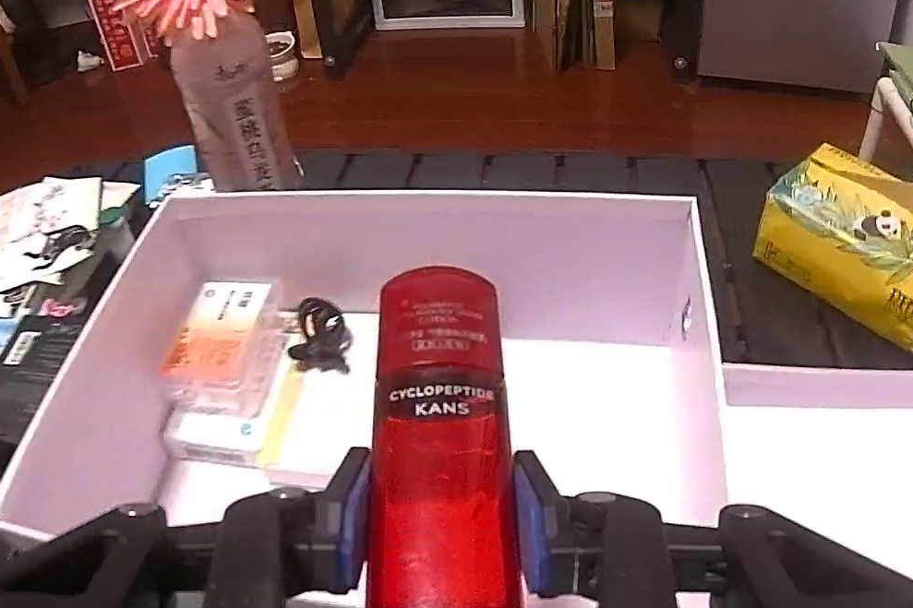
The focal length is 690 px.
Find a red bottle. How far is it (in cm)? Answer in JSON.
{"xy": [444, 589], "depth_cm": 11.1}
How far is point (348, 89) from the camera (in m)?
1.743
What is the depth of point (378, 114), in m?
1.635
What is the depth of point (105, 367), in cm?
31.1
